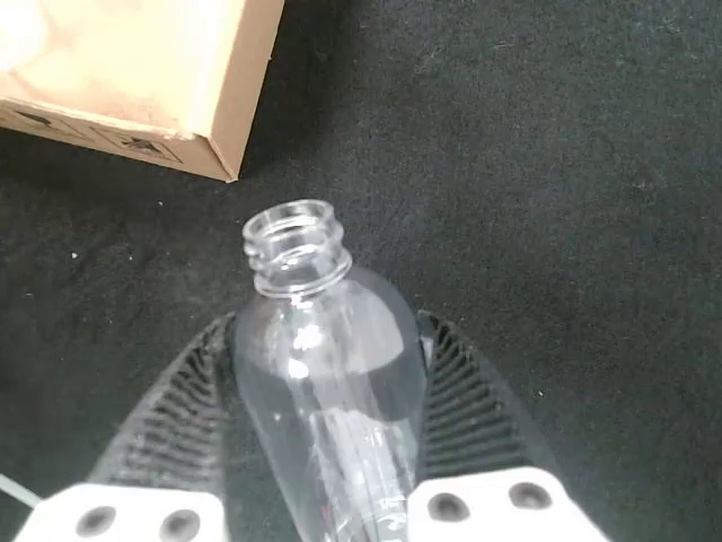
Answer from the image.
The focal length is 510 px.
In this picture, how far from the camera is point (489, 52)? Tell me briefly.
The camera is 7.9 in from point (489, 52).
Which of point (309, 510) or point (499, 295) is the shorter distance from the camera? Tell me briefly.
Looks like point (309, 510).
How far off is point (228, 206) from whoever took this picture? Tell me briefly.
It's roughly 7.6 in from the lens.
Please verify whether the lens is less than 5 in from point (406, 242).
no
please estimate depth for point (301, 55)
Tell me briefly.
Approximately 7.9 in.
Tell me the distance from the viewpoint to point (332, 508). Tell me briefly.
The depth is 4.6 in.
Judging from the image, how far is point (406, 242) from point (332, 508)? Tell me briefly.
Around 4.0 in, point to point.
